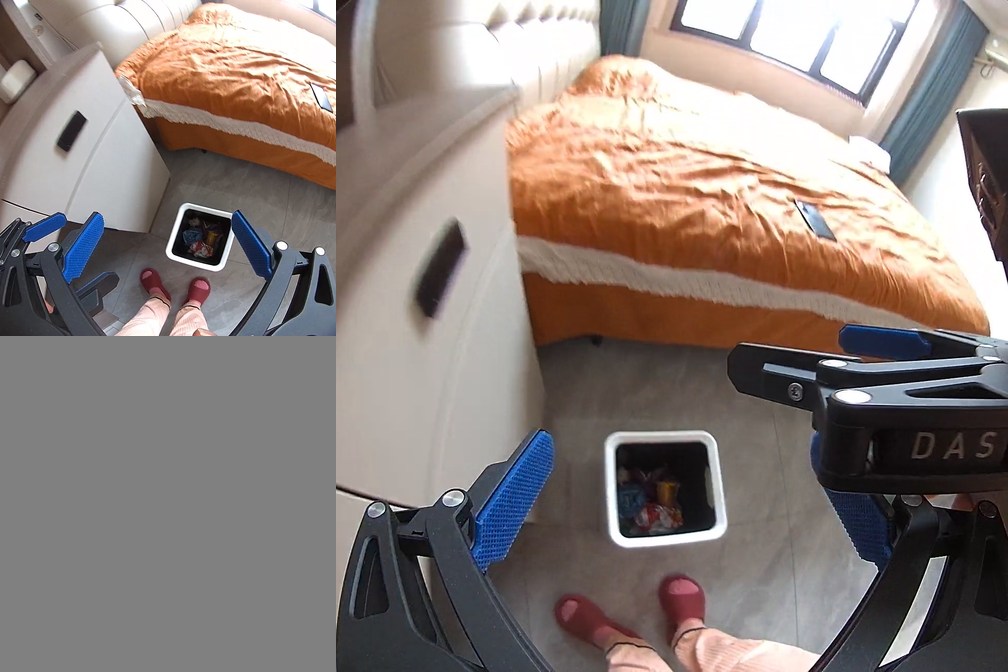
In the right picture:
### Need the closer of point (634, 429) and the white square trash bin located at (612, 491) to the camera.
the white square trash bin located at (612, 491)

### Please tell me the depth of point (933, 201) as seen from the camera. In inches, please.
59.9 inches

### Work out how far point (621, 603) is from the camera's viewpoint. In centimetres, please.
56.8 centimetres

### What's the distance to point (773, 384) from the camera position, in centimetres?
9.3 centimetres

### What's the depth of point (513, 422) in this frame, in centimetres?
43.1 centimetres

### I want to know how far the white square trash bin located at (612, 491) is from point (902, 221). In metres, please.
1.435 metres

